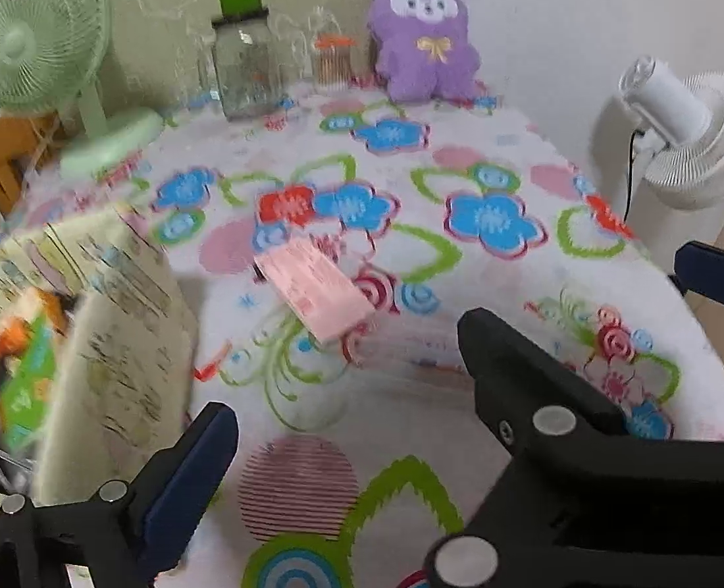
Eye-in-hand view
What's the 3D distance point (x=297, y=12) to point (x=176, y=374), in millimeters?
537
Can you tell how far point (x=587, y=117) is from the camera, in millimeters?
646
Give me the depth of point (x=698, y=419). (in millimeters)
169
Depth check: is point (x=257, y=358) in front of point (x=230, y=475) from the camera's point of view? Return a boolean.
False
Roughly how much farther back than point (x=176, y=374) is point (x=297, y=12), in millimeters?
291
